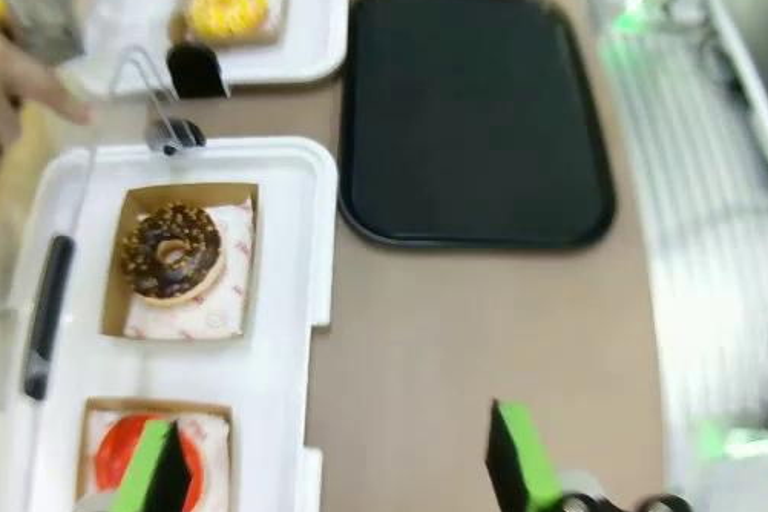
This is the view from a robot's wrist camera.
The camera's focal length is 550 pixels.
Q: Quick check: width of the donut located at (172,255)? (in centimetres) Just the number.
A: 8.8
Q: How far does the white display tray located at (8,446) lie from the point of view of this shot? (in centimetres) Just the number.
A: 27.4
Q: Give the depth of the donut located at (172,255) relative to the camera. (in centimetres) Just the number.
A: 48.3
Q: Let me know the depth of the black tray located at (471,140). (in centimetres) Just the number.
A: 51.6
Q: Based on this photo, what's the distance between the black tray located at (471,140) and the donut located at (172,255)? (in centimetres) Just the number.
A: 30.6
